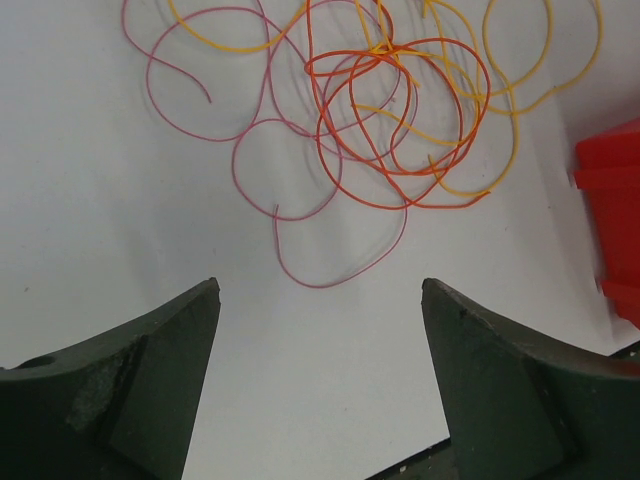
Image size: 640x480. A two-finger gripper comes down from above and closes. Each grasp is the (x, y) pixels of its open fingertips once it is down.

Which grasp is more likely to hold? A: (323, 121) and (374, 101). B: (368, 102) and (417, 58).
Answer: A

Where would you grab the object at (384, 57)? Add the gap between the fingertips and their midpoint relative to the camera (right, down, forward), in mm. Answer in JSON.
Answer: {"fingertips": [[335, 33], [414, 149]], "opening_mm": 89, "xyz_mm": [34, -97, 252]}

